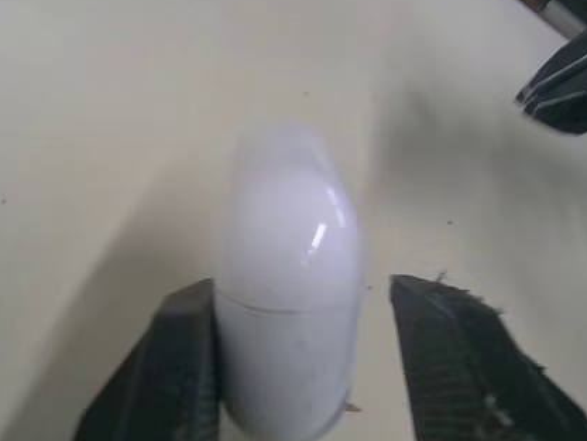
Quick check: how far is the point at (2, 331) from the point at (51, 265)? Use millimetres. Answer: My estimate is 19 mm.
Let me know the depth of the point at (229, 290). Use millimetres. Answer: It's roughly 73 mm from the lens.
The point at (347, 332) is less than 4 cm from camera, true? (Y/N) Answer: N
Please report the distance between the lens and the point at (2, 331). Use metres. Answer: Looks like 0.108 m.
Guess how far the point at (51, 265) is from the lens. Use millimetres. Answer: 123 mm or so.
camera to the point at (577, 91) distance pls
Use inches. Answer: I'd say 6.5 in.
